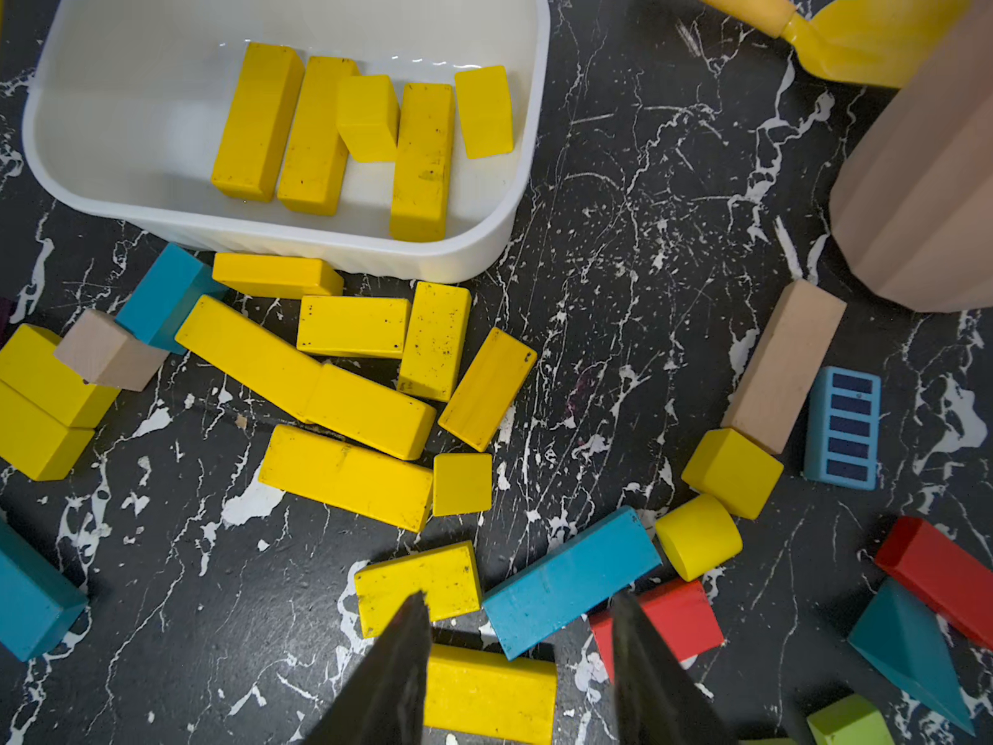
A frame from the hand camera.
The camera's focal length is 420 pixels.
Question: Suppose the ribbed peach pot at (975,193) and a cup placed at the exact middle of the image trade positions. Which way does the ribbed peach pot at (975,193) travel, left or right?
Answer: left

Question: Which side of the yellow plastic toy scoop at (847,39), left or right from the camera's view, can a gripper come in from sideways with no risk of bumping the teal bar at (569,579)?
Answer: right

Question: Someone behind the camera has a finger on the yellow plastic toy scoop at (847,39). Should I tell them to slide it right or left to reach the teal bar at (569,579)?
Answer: left

